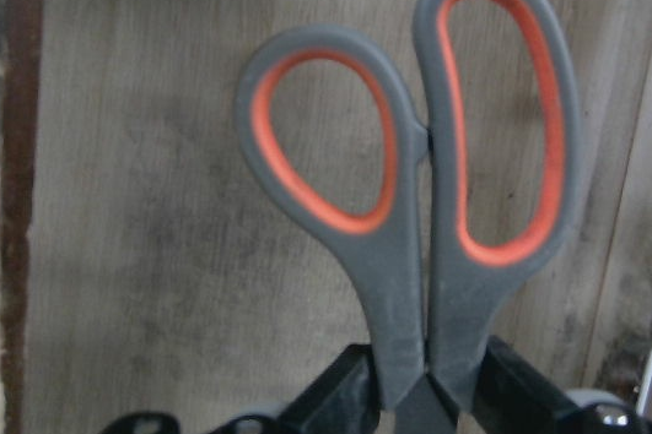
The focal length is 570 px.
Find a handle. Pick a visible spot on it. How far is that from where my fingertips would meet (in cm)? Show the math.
Where the fingertips would meet: pixel (421, 365), depth ≈ 16.0 cm
Handle: pixel (473, 275), depth ≈ 13.0 cm
Forward = object depth - fingertip depth = 13.0 - 16.0 = -3.0 cm
Right of the fingertips ≈ 0.9 cm
Down from the fingertips ≈ -3.1 cm
Distance = sqrt(forward^2 + right^2 + down^2) = sqrt((-3.0)^2 + 0.9^2 + (-3.1)^2) = 4.4 cm
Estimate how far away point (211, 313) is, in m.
0.204
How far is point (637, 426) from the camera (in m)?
0.101
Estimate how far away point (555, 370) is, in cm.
17.5
